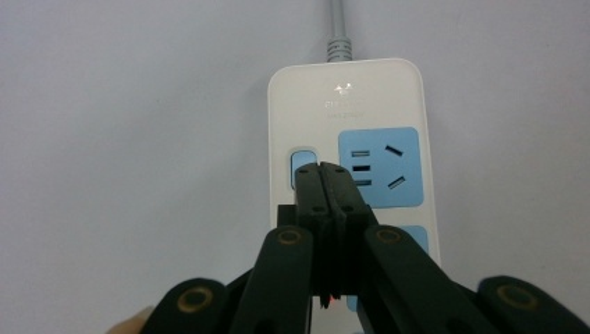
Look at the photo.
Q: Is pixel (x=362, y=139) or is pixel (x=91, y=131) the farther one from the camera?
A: pixel (x=91, y=131)
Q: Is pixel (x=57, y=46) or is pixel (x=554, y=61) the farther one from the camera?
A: pixel (x=57, y=46)
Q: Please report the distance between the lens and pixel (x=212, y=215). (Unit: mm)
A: approximately 166 mm
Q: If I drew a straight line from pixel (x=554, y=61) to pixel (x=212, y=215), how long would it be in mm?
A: approximately 202 mm
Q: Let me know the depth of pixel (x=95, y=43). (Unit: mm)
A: approximately 189 mm
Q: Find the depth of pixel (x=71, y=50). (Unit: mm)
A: approximately 190 mm
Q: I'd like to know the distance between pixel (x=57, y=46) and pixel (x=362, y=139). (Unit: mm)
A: approximately 201 mm
